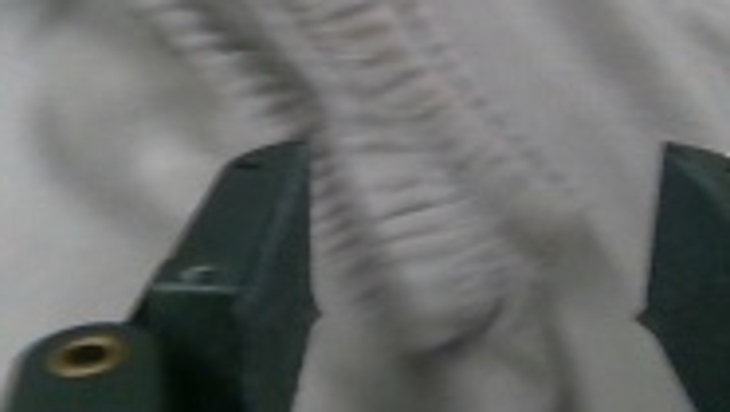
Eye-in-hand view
1. Can you tell how far pixel 437,103 is from the camera?
[a] 0.09 metres [b] 0.29 metres [c] 0.16 metres [d] 0.51 metres
c
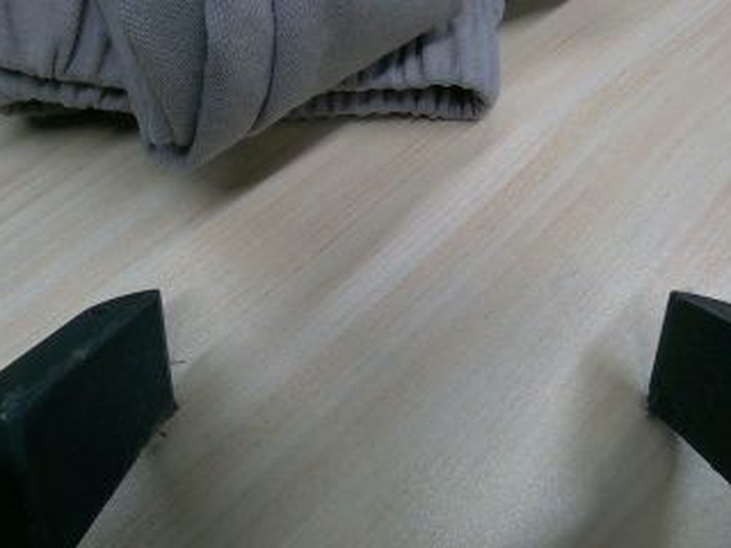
2. Can you tell how far pixel 327,466 is from the camera?
[a] 0.15 metres [b] 0.09 metres
b
